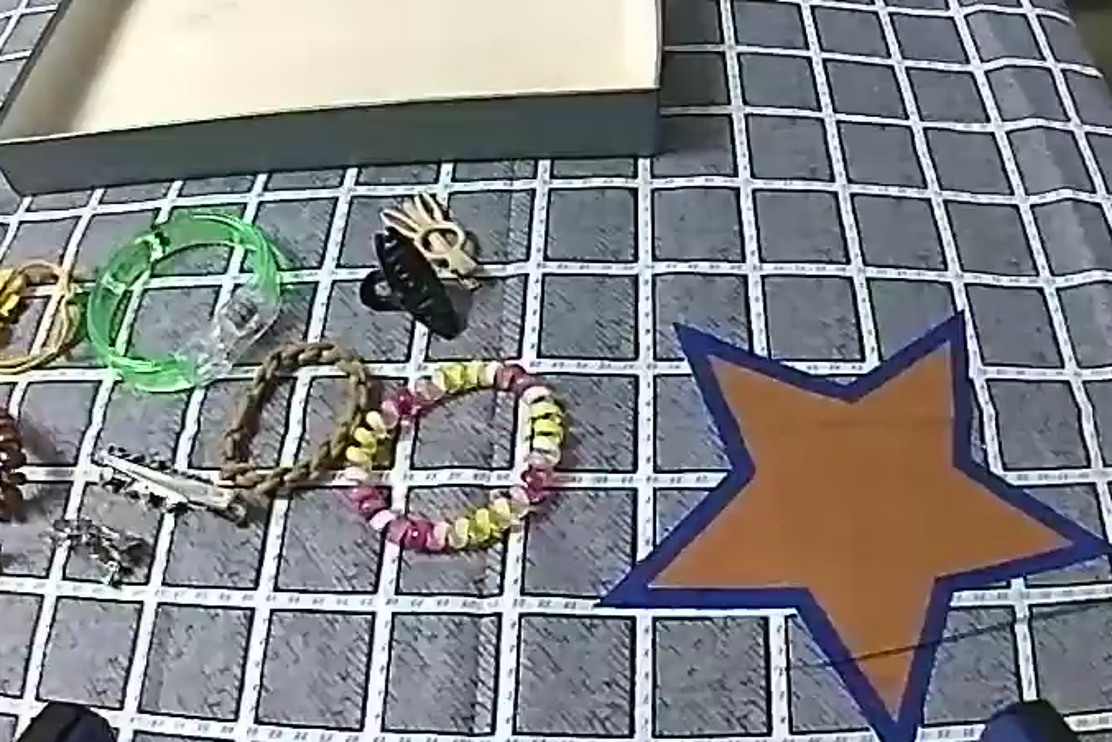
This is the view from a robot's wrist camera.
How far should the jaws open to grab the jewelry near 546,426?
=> Something like 7.3 centimetres.
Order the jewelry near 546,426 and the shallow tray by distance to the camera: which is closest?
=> Pretty sure it's the jewelry.
